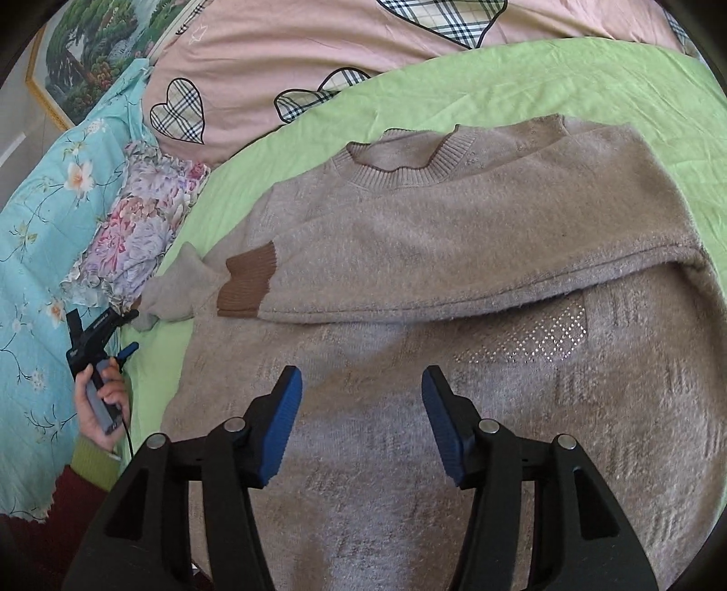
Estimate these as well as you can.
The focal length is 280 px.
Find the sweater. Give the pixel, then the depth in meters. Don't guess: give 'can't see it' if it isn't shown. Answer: [455, 364], 0.147 m
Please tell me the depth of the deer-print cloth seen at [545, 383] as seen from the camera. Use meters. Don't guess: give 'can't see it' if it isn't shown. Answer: can't see it
